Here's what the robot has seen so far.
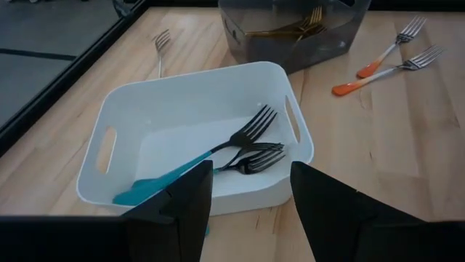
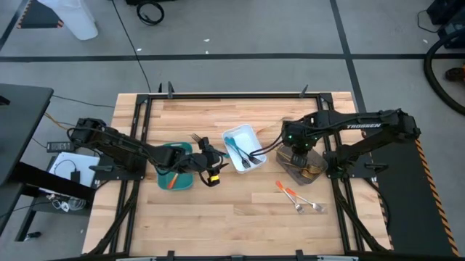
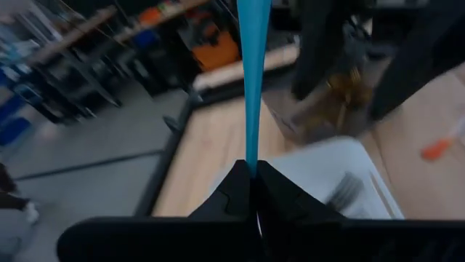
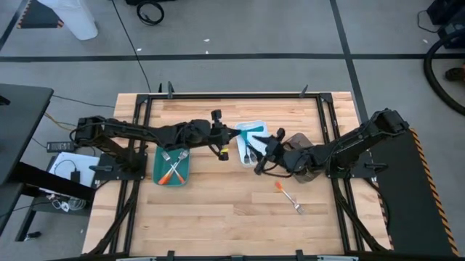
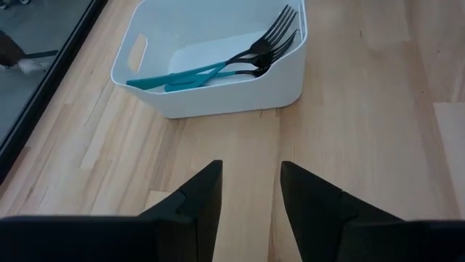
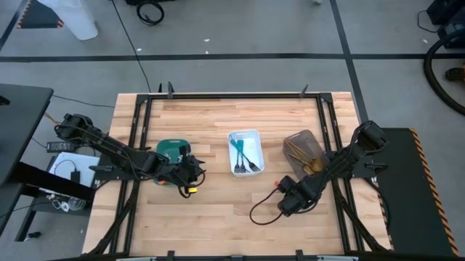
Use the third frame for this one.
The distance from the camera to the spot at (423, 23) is 0.098 metres.
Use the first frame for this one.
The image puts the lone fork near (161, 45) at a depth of 0.456 metres.
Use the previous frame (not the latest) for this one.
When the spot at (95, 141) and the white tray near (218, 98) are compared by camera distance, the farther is the spot at (95, 141).
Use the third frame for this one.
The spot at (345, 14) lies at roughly 0.151 metres from the camera.
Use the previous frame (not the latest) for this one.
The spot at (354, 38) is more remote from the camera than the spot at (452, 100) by 0.062 metres.
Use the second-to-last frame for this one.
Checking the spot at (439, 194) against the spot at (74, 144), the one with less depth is the spot at (439, 194).
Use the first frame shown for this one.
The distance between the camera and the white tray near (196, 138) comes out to 0.301 metres.
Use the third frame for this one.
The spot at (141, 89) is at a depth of 3.463 metres.
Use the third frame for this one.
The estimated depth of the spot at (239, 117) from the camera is 0.526 metres.
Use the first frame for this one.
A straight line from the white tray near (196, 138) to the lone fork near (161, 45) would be 0.254 metres long.
